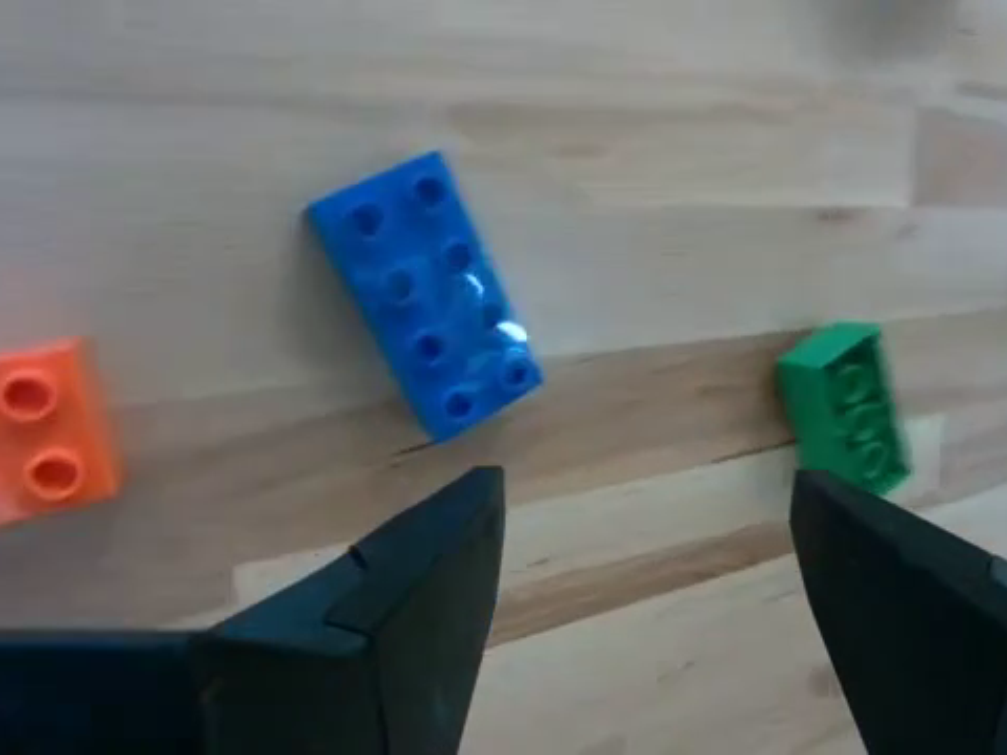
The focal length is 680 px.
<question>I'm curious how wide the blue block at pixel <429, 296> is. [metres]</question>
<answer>0.033 metres.</answer>
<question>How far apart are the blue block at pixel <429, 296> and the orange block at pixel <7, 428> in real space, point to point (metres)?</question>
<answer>0.085 metres.</answer>
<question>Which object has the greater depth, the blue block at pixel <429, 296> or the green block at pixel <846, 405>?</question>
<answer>The green block.</answer>
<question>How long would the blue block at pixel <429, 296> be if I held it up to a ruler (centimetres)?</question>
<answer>6.3 centimetres.</answer>
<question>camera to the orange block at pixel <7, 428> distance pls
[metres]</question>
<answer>0.128 metres.</answer>
